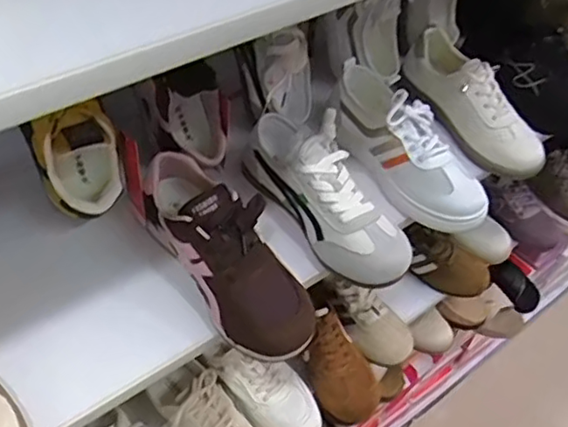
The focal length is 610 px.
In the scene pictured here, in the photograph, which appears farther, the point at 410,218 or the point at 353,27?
the point at 353,27

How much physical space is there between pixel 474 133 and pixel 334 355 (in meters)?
0.37

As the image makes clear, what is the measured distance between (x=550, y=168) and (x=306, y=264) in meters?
0.73

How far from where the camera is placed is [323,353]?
0.87 metres

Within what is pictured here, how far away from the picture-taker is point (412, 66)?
2.793 ft

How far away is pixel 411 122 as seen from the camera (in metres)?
0.71

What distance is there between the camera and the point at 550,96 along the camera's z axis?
84.8 centimetres

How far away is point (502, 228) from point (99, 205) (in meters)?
0.80

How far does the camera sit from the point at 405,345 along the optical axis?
94.4cm

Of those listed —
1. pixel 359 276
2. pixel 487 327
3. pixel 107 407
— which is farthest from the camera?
pixel 487 327

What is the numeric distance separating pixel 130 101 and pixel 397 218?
1.109ft

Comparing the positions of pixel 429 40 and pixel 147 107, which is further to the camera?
pixel 429 40

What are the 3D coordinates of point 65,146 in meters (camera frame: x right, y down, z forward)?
(-0.203, -0.062, 0.563)

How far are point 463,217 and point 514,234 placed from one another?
553mm

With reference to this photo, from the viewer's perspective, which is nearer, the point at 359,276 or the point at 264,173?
the point at 359,276

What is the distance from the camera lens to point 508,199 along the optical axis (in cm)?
114.6

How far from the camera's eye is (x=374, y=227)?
0.62m

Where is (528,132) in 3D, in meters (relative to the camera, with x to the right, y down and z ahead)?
(0.315, -0.104, 0.783)

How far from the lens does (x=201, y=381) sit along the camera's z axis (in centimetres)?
81.8

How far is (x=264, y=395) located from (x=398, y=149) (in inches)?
15.07

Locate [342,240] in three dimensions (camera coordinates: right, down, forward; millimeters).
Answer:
(60, 27, 614)

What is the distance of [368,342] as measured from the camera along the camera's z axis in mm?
931

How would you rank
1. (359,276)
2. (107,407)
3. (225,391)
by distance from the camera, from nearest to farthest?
(107,407) < (359,276) < (225,391)
